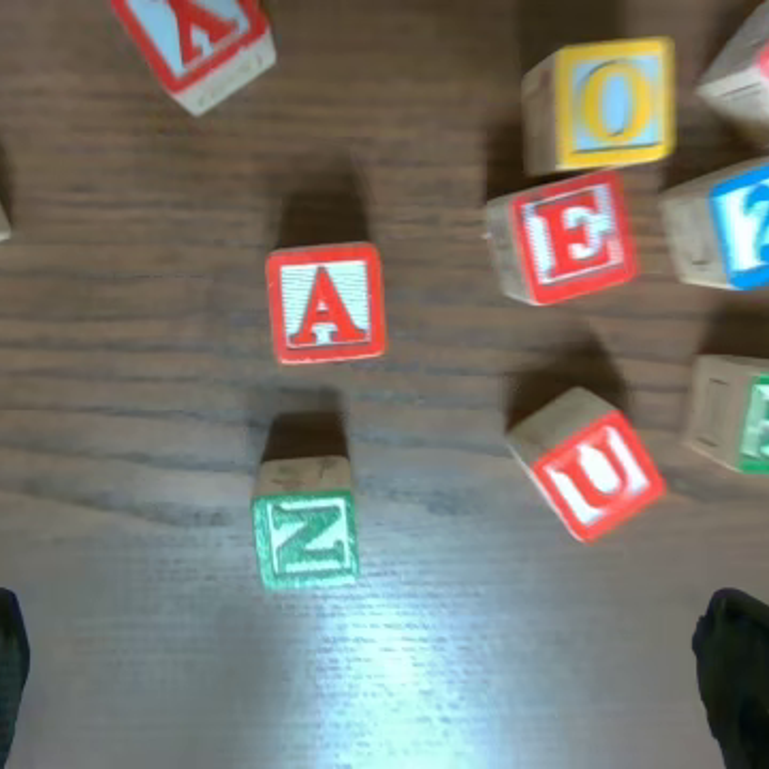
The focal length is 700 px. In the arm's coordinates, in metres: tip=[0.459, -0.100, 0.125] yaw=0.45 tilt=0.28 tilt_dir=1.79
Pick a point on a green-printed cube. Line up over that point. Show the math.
Green-printed cube: at (304, 494)
Going straight down, the gripper lands at: (326, 417)
Gap right in the image ≈ -0.006 m
Gap up in the image ≈ -0.016 m
Image right, in the arm's axes = (cos(yaw), sin(yaw)) = (cos(0.45), sin(0.45)) = (0.900, 0.435)
Image up, in the arm's axes = (-sin(yaw), cos(yaw)) = (-0.435, 0.900)
Move = gap right × image right + gap up × image up = -0.006 × (0.900, 0.435) + (-0.016) × (-0.435, 0.900) = (0.002, -0.017) m
Target = tip + move = (0.459, -0.100) + (0.002, -0.017) = (0.461, -0.117) m
Distance to move = √(0.002² + (-0.017)²) = 0.017 m
Lined up before the move (within 0.02 m)? 0.017 < 0.02, so yes
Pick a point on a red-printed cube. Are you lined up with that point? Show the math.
Red-printed cube: at (330, 327)
Going straight down, the gripper lands at: (326, 417)
Gap right in the image ≈ 0.000 m
Gap up in the image ≈ 0.031 m
Image right, in the arm's axes = (cos(yaw), sin(yaw)) = (cos(0.45), sin(0.45)) = (0.900, 0.435)
Image up, in the arm's axes = (-sin(yaw), cos(yaw)) = (-0.435, 0.900)
Move = gap right × image right + gap up × image up = 0.000 × (0.900, 0.435) + 0.031 × (-0.435, 0.900) = (-0.013, 0.028) m
Target = tip + move = (0.459, -0.100) + (-0.013, 0.028) = (0.446, -0.072) m
Distance to move = √((-0.013)² + 0.028²) = 0.031 m
Lined up (within 0.02 m)? 0.031 ≥ 0.02, so no
